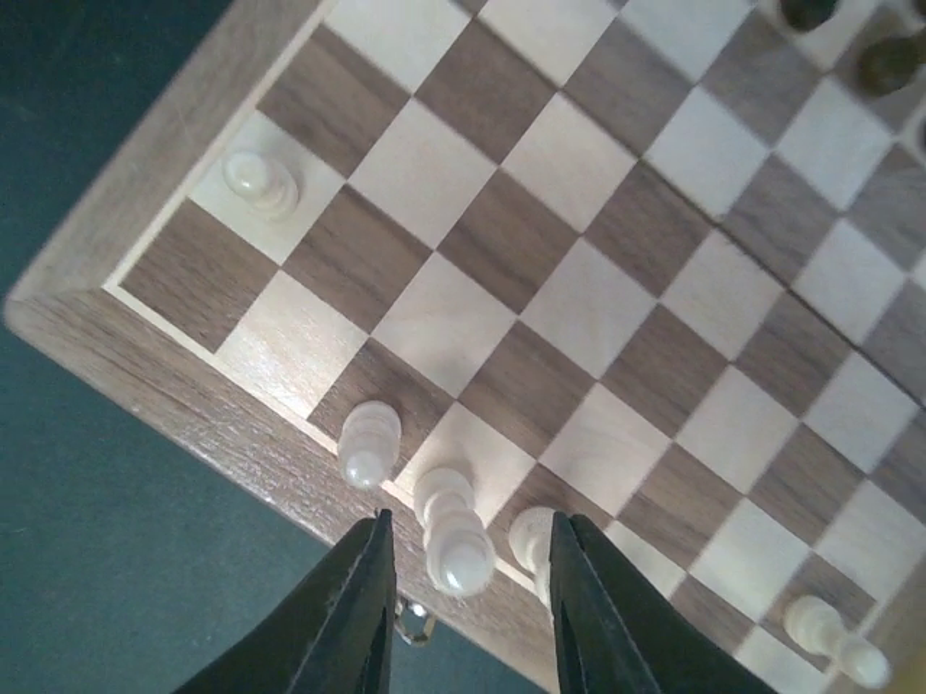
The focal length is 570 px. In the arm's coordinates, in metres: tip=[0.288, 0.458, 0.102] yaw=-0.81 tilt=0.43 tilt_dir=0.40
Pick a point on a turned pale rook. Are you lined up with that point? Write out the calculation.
Turned pale rook: at (457, 545)
Spot straight below the gripper: (434, 453)
Gap right in the image ≈ 0.001 m
Gap up in the image ≈ -0.009 m
Image right, in the arm's axes = (cos(yaw), sin(yaw)) = (cos(-0.81), sin(-0.81)) = (0.689, -0.724)
Image up, in the arm's axes = (-sin(yaw), cos(yaw)) = (0.724, 0.689)
Move = gap right × image right + gap up × image up = 0.001 × (0.689, -0.724) + (-0.009) × (0.724, 0.689) = (-0.006, -0.007) m
New position = tip + move = (0.288, 0.458) + (-0.006, -0.007) = (0.282, 0.451) m
Distance to move = √((-0.006)² + (-0.007)²) = 0.009 m
Lined up (within 0.02 m)? 0.009 < 0.02, so yes
